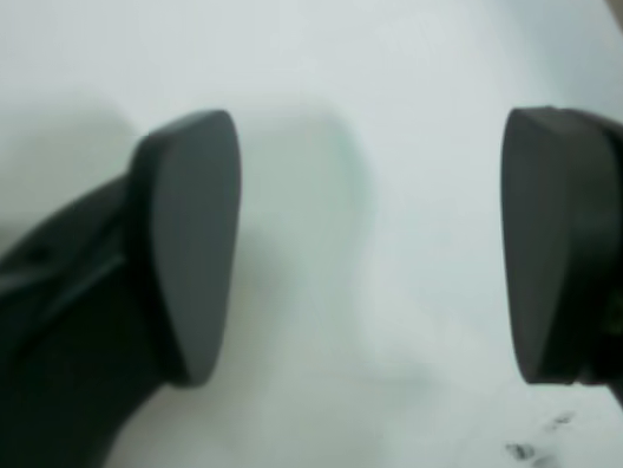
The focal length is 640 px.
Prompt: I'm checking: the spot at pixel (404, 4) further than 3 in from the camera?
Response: Yes

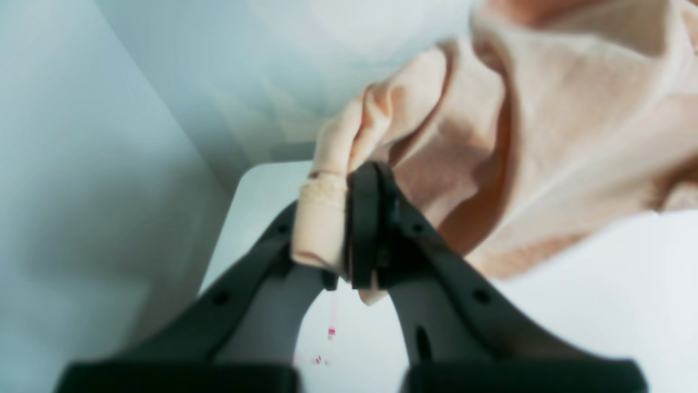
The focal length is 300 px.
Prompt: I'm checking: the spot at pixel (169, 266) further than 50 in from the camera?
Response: No

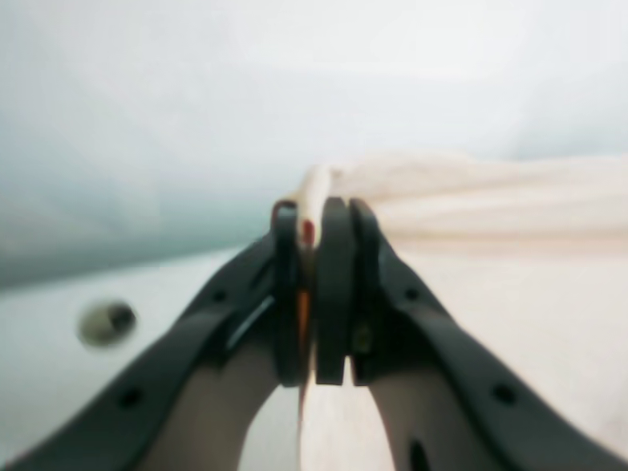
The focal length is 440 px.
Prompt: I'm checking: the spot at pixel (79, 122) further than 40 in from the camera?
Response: No

